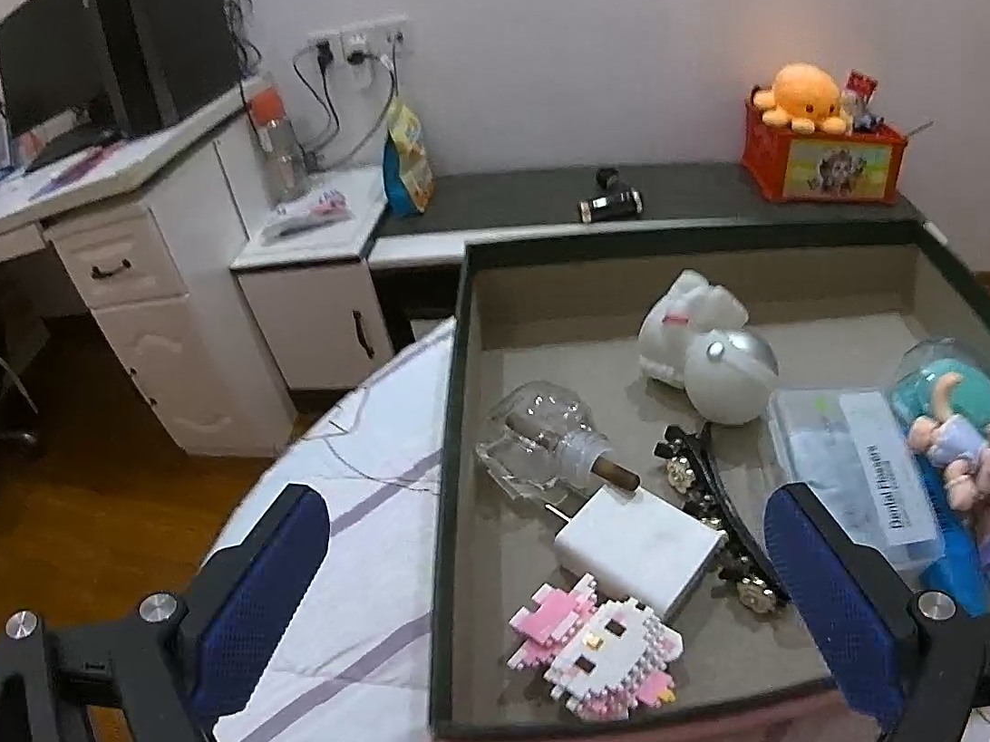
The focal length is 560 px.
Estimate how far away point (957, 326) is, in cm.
25.7
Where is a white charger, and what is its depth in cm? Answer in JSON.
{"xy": [633, 541], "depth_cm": 18.7}
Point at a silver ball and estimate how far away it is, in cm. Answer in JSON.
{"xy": [706, 343], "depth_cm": 23.5}
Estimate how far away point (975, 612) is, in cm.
14.4
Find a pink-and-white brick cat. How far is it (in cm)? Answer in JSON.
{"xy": [596, 642], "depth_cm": 15.5}
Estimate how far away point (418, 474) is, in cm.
24.8
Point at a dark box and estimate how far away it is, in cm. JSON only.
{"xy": [453, 421], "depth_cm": 20.8}
